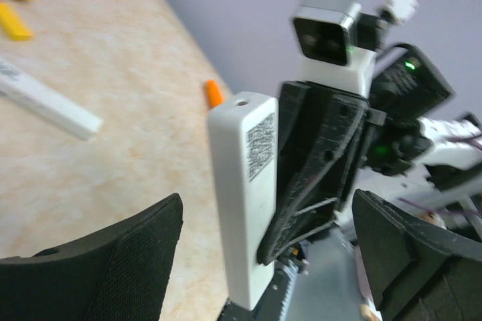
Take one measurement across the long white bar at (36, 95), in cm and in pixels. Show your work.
Real span ~ 3.4 cm
Opposite edges: (29, 108), (43, 84)
Span in the image = sqrt((43 - 29)**2 + (108 - 84)**2) = 28 px
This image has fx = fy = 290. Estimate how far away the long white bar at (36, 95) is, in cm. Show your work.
Distance = focal length * real span / span in the image = 290 * 3.4 / 28 = 35.2 cm
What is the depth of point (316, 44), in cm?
20.3
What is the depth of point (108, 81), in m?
0.48
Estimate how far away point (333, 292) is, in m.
0.75
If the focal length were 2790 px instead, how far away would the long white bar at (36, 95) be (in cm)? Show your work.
Distance = focal length * real span / span in the image = 2790 * 3.4 / 28 = 338.8 cm
